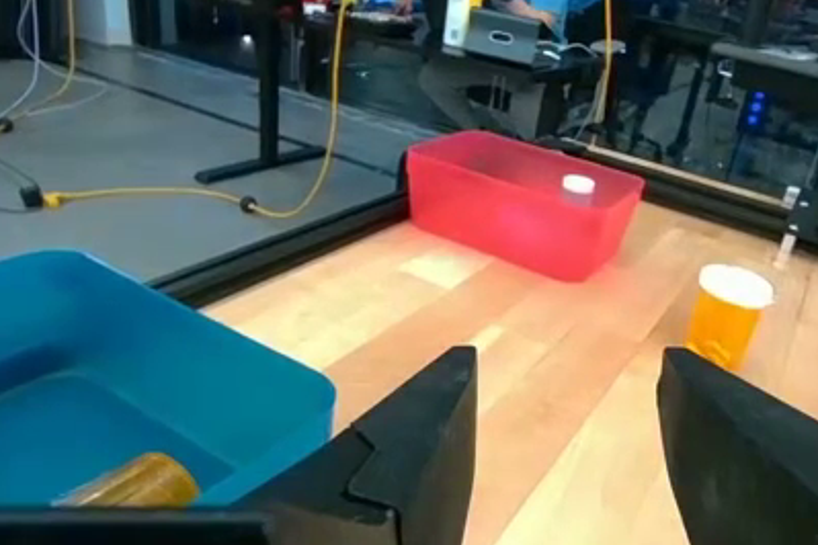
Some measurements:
Counting objects from the left edge of the photo, would the white cap at (737,285) be counted before the bottle at (148,482)?
No.

From the camera's spot, on which side of the white cap at (737,285) should I tell someone to look for the bottle at (148,482), left or right?
Left.

Ranking the objects by how close they appear to the image's bottom edge, closest first, does the white cap at (737,285) rank above the bottle at (148,482)?
No.

